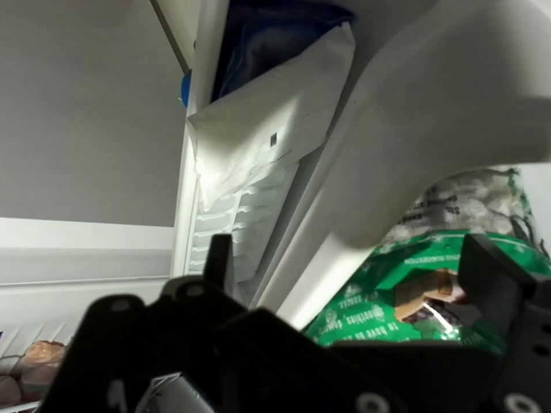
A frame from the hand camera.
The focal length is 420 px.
**Question:** How far does the green bag at (x=405, y=287) lie from the point of view of this shot?
**Answer:** 7.4 inches

**Question:** Next: depth of the surface at (x=192, y=119) minus depth of the surface at (x=377, y=364).
**Answer:** 7.2 inches

**Question:** What is the distance between the camera and the surface at (x=483, y=370)?
**Answer:** 3.5 inches

**Question:** Which of the surface at (x=449, y=345) and the surface at (x=247, y=197) is at the front, depth-wise?
**Answer:** The surface at (x=449, y=345)

**Question:** How far does the camera sit from the surface at (x=496, y=349)?
**Answer:** 6.9 inches

